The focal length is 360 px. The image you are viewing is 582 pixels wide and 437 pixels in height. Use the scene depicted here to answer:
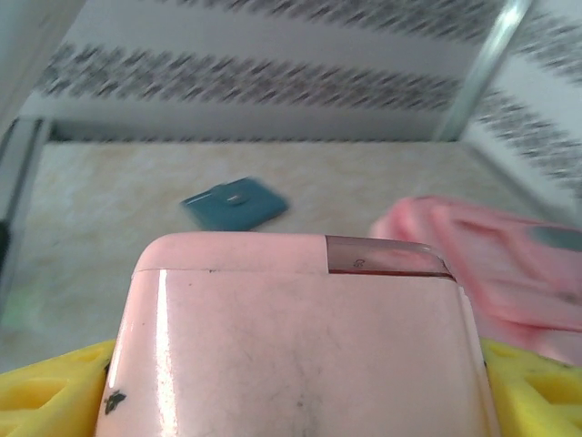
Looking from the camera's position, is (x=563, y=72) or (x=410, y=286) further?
(x=563, y=72)

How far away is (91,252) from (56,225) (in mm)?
56

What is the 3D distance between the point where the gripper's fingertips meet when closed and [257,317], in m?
0.03

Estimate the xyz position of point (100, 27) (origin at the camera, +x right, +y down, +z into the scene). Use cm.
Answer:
(-24.1, -24.6, 44.7)

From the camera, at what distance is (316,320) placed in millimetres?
67

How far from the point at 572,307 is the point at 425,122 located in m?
0.55

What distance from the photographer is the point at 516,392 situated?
0.06m

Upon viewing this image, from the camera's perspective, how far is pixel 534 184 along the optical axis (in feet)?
2.04

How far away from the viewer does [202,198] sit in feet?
1.41

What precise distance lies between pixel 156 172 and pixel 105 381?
43.0cm

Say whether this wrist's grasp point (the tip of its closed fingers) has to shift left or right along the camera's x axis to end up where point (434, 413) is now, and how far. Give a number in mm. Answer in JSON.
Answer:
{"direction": "right", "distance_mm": 24}

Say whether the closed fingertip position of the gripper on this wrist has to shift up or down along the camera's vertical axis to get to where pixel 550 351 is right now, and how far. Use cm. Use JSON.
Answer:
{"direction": "down", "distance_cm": 4.8}

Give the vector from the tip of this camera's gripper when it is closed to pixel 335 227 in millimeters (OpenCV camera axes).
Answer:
(55, -29, 363)

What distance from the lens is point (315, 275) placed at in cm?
7.2

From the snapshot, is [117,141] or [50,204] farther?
[117,141]

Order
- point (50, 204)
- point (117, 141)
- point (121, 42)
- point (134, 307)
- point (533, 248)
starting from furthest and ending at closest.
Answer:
point (117, 141)
point (121, 42)
point (50, 204)
point (533, 248)
point (134, 307)

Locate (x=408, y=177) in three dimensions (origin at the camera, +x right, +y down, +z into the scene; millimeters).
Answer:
(192, -74, 584)

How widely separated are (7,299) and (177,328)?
330 millimetres

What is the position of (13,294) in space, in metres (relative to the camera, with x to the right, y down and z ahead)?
(-0.242, 0.063, 0.308)

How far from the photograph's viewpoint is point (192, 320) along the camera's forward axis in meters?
0.07

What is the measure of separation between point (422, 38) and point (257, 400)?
2.240 ft

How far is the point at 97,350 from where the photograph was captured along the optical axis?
7.7 centimetres

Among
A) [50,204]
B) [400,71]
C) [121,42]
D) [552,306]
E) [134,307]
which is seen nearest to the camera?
[134,307]

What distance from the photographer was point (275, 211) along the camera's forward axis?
43.3 cm

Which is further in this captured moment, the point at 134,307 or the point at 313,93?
the point at 313,93

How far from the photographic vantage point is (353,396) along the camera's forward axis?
61 millimetres

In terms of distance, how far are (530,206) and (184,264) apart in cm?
67.1
